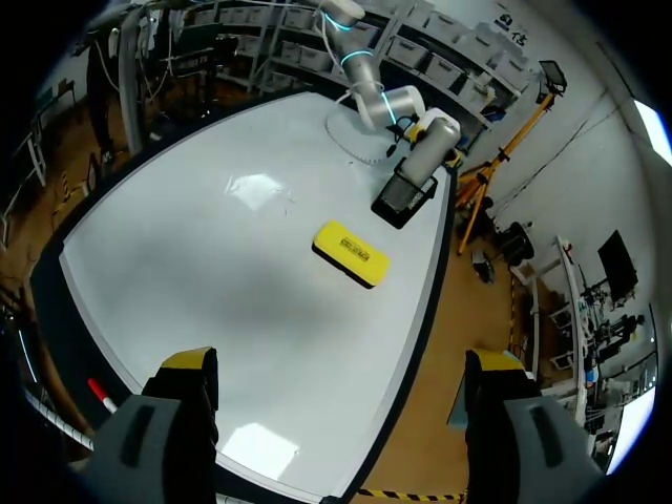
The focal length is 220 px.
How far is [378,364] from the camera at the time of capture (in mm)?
265

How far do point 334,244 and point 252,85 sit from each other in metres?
2.860

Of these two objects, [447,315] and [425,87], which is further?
[425,87]

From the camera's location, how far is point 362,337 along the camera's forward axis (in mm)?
278

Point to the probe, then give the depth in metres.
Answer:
[431,143], 0.270 metres

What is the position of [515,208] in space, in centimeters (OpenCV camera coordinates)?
(210.2, -58.9, 203.1)

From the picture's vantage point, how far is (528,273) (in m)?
2.000

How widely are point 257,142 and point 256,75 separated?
2.521 metres

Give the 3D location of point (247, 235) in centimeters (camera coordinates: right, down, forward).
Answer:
(-13.4, -3.0, 29.3)

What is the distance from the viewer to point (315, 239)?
12.00 inches

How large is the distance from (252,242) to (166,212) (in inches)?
6.23

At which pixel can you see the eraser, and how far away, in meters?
(351, 252), 0.309 meters

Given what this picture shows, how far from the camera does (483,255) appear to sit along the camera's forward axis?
6.083ft

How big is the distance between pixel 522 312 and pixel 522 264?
62.6cm

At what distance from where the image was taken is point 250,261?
0.907 feet

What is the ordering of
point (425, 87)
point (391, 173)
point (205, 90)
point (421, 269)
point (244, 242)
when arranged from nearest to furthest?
point (244, 242), point (421, 269), point (391, 173), point (205, 90), point (425, 87)

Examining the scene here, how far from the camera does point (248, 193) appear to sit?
33.0cm

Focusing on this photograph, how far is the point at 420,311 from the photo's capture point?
33.1 cm

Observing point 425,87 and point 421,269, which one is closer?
point 421,269
